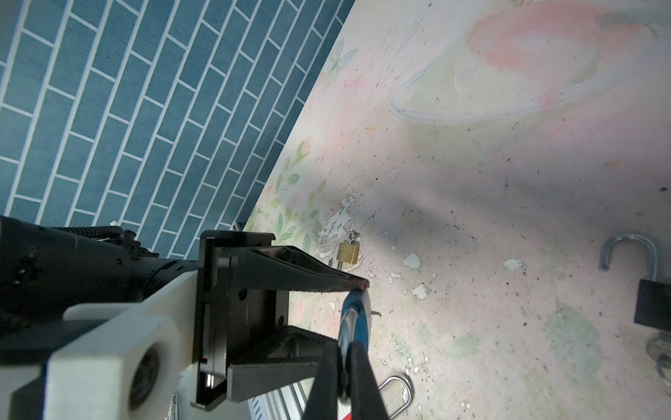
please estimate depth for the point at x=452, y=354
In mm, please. 233 mm from the camera.
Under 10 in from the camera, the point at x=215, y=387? yes
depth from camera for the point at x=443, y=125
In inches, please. It's about 12.2 in away.
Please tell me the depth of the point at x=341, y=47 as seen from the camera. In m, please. Somewhere near 0.561 m.
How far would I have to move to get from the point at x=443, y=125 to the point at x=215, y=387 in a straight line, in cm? That's roughly 34.0 cm.
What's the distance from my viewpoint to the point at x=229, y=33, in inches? 20.8 in from the camera.
